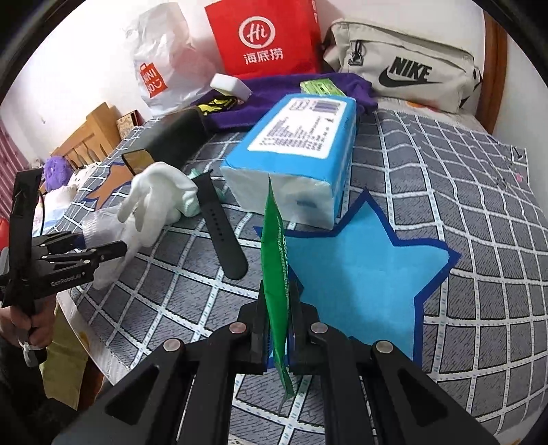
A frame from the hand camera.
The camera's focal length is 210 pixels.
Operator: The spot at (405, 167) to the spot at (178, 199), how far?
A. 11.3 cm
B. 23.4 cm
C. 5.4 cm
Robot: B
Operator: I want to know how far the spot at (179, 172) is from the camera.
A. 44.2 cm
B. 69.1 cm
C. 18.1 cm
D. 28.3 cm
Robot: C
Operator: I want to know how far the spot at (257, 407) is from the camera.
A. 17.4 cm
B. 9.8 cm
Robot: B
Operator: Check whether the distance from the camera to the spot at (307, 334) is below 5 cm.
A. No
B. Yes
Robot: A
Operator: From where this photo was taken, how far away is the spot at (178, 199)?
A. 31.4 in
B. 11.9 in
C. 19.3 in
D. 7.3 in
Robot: D
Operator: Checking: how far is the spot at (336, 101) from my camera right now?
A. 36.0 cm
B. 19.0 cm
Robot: B
